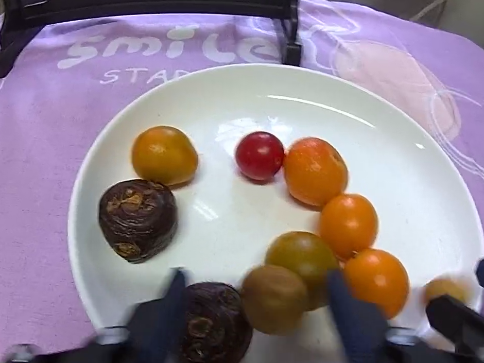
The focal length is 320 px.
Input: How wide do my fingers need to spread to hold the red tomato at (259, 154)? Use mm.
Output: My estimate is 31 mm.
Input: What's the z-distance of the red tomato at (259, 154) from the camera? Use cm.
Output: Looks like 19.0 cm.
